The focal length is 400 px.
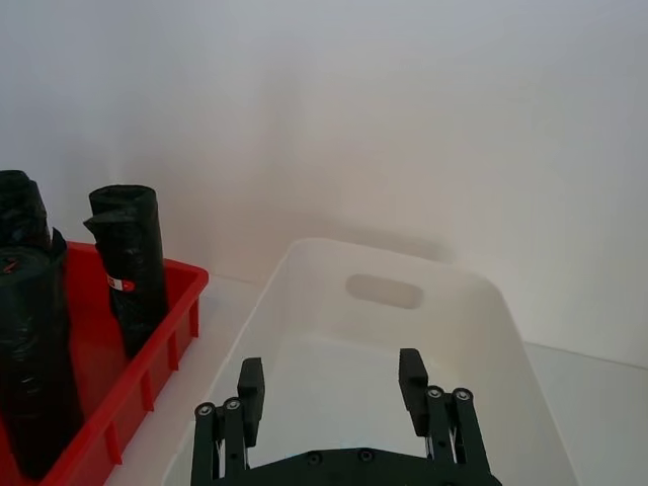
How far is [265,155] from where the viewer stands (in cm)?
43.1

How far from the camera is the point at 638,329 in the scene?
44.1 cm

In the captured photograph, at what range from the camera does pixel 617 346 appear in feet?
1.498

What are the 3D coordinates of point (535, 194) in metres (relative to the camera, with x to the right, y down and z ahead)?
(0.213, -0.049, 0.397)

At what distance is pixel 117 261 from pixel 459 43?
34.2 centimetres

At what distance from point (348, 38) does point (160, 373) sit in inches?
13.38

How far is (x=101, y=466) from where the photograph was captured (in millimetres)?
265

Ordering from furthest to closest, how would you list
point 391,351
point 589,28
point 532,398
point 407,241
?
point 407,241 > point 391,351 > point 589,28 > point 532,398

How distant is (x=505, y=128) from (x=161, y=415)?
398 millimetres

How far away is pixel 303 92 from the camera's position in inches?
15.49

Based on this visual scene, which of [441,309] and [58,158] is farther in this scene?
[58,158]

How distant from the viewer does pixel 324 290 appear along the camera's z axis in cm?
40.6

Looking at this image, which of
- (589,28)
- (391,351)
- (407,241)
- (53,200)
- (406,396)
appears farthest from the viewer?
(53,200)

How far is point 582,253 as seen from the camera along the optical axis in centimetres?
41.5

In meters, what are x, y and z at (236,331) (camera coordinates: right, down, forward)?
(-0.091, 0.094, 0.425)

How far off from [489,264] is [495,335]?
0.417 ft

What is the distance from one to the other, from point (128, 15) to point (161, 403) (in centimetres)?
36.7

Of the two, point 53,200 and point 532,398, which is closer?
point 532,398

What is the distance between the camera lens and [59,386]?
245mm

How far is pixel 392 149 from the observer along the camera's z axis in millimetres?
403

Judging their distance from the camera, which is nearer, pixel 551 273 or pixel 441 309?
pixel 441 309

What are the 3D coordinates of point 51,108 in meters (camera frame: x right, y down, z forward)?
(-0.307, -0.152, 0.447)

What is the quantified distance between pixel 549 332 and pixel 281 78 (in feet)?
1.363
